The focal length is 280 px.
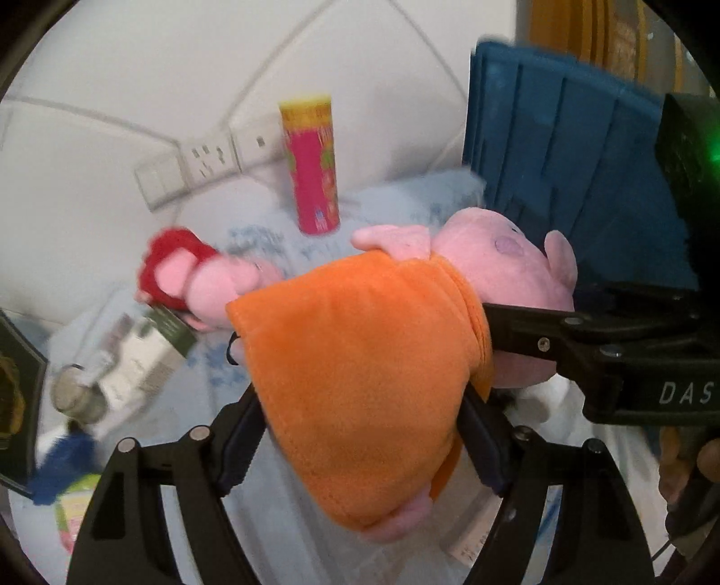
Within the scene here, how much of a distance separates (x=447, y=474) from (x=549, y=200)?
0.281m

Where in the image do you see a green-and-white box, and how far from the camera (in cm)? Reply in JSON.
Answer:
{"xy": [144, 356], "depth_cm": 24.3}

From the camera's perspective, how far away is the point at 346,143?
1.470 feet

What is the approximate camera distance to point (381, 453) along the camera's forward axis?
0.267ft

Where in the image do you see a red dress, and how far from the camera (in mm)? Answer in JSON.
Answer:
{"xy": [183, 240], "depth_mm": 283}

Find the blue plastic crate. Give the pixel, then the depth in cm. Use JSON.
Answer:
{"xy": [576, 171], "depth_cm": 18.1}

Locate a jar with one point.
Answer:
(77,396)

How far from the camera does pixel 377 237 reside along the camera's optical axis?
5.10 inches

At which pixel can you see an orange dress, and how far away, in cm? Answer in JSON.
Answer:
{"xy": [360, 360], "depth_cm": 8.9}

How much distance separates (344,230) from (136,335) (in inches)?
13.36

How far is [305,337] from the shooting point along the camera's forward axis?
0.091 meters

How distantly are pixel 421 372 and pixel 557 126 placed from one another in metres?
0.277

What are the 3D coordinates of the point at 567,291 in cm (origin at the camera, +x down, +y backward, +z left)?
(-0.7, -11.5, -11.0)

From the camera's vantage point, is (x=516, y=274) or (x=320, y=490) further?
(x=516, y=274)

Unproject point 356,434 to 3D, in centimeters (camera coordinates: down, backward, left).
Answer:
(4.1, -8.1, 0.1)

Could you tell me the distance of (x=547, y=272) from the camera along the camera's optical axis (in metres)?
0.116

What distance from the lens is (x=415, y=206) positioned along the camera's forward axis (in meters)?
0.466

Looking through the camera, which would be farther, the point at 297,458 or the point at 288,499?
the point at 288,499

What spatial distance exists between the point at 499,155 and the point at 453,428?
32.3 cm

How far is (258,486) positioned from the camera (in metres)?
0.197

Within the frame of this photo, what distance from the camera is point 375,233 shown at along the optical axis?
0.133 metres

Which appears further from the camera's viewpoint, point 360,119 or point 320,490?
point 360,119
